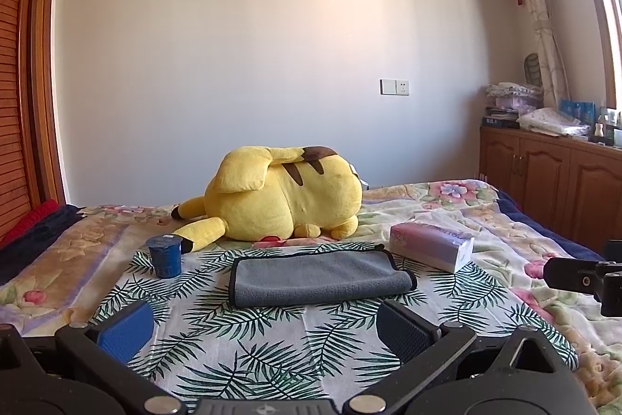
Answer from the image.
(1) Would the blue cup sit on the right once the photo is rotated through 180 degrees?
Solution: yes
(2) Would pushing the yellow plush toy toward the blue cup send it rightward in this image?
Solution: no
